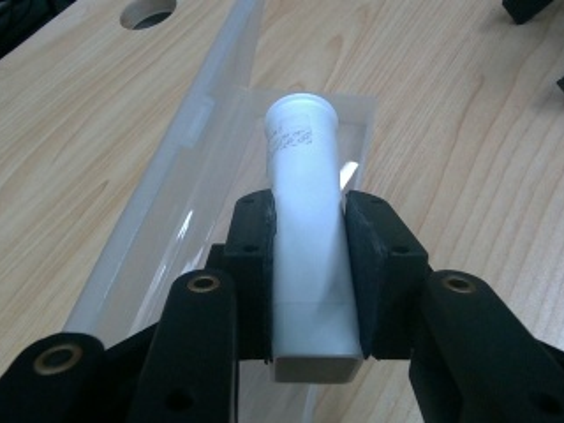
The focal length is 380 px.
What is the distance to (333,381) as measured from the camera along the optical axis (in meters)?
0.092

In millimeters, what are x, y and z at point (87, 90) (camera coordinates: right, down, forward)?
(-143, -88, 275)

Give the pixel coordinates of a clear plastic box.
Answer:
(200, 150)

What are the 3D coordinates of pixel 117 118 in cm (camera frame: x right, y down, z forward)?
(-11.1, -6.2, 25.4)

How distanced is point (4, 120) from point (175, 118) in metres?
0.237

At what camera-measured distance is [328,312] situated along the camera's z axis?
3.43 inches

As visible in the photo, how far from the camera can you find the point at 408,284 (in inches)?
2.99

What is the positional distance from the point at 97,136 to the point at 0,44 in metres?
1.724

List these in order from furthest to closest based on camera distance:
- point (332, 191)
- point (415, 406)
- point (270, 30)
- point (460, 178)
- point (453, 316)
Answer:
1. point (270, 30)
2. point (460, 178)
3. point (415, 406)
4. point (332, 191)
5. point (453, 316)

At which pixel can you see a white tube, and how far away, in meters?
(305,230), 0.099 meters

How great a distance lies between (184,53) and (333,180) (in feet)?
0.694

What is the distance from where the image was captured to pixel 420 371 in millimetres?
74

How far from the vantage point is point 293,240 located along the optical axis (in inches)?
3.82

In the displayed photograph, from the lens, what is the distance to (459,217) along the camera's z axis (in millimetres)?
178

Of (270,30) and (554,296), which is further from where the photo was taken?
(270,30)

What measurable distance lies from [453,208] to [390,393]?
0.088 m

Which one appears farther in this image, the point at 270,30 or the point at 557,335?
the point at 270,30

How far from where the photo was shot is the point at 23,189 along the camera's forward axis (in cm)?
23.5

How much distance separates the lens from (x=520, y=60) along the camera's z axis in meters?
0.221
